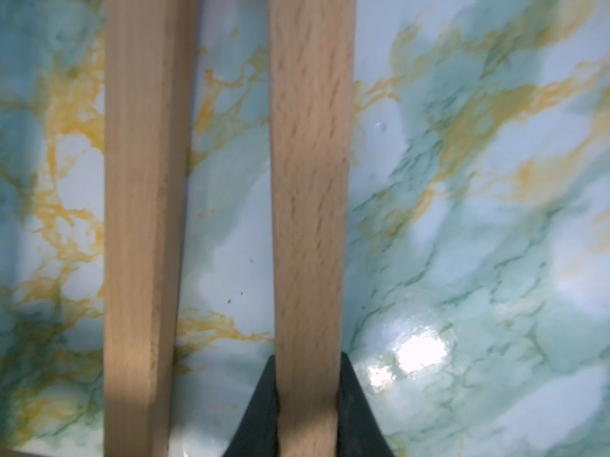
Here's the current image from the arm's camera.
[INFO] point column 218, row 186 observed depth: 87 millimetres.
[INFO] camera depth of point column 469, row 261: 88 millimetres.
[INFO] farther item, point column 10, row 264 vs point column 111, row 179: Point column 10, row 264.
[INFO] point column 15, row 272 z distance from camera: 97 millimetres.
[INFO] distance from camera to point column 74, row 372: 105 millimetres.
